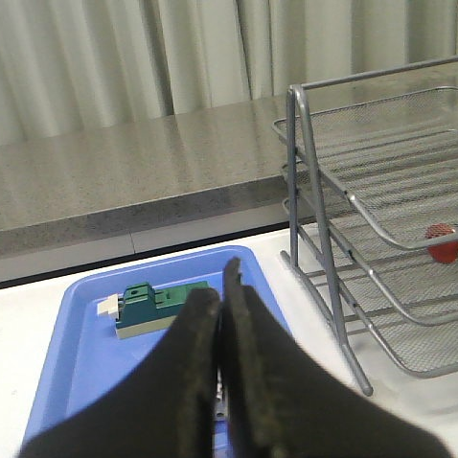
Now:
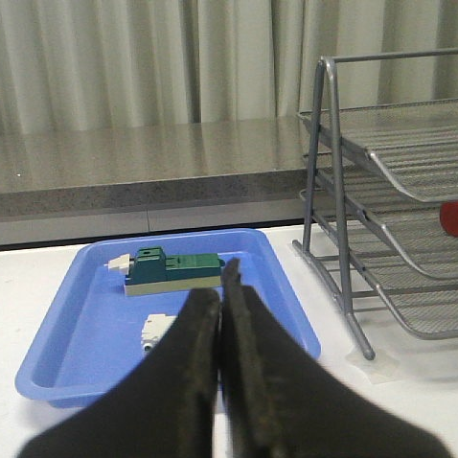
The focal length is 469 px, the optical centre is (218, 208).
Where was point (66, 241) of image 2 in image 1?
[49, 274]
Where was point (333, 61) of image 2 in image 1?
[303, 89]
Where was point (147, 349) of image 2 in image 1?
hidden
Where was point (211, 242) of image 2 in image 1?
[198, 267]
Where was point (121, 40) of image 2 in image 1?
[81, 38]
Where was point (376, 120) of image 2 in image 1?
[353, 121]
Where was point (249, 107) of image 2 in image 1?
[223, 92]
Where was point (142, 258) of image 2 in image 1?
[130, 300]
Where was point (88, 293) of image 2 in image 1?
[80, 339]
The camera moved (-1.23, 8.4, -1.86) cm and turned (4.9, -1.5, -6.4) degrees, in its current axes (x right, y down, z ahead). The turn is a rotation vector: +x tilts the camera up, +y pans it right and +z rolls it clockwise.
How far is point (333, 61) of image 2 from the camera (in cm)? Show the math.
Same point in image 1: (303, 89)
Lens distortion: small
Without the rotation = (303, 89) rotated by (-4.9, 1.5, 6.4) degrees = (325, 141)
Disparity in y = 141 - 61 = 80 px
Pixels from centre = 141 - 208 = -67 px
Depth = (focal length * move down - pixels from centre * move ahead) / disparity = (469 * 8.4 - (-67) * (-1.86)) / 80 = (3939.6 - 124.62) / 80 = 3814.98 / 80 = 47.7 cm
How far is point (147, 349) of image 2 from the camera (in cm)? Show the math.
Same point in image 1: hidden, so can't triangulate
Depth by eye: about 43.3 cm
